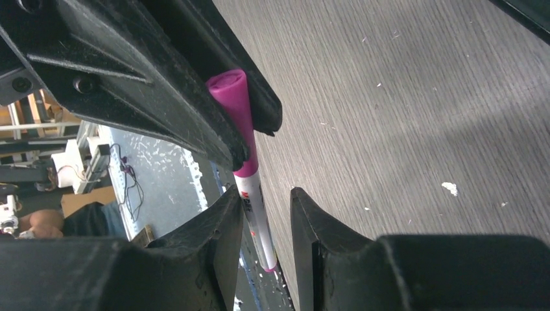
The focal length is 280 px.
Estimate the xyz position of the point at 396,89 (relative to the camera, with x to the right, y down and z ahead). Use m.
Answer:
(0.085, -0.047, 0.189)

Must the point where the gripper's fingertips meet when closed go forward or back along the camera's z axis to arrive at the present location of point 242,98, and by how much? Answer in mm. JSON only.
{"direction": "back", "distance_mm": 69}

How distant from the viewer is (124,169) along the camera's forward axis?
636mm

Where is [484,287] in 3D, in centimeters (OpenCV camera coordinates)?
(2.4, 1.4, 3.1)

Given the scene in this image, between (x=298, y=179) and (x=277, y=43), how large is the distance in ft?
0.42

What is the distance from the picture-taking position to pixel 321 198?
0.25 m

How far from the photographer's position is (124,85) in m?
0.09

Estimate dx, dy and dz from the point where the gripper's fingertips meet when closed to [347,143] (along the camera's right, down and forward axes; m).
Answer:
(0.064, -0.030, 0.074)

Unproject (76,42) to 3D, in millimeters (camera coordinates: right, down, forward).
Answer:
(-65, -39, 92)

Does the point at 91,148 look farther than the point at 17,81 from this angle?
Yes

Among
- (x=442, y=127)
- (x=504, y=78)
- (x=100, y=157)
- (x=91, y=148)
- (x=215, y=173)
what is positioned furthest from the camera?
(x=91, y=148)

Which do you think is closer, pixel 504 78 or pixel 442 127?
pixel 504 78

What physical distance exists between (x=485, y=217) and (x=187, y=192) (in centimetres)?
37.6

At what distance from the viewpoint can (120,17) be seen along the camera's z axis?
7.1 cm

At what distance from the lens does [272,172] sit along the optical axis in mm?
292

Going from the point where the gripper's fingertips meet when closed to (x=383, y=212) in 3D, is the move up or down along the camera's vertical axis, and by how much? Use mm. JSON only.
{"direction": "down", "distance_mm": 23}

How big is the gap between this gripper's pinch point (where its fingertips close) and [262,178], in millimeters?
157

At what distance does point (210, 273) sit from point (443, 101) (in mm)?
171

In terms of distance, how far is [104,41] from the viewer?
8.3 centimetres

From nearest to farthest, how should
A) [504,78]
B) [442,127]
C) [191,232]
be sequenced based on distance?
[191,232], [504,78], [442,127]

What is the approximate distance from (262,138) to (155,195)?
33.5cm

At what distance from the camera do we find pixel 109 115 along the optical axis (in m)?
0.10

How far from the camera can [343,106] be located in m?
0.22

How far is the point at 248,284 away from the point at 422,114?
0.29 meters

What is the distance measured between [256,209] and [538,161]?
0.487ft

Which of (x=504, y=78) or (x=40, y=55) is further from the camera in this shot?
(x=504, y=78)

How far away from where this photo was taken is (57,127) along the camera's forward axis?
3.05 meters
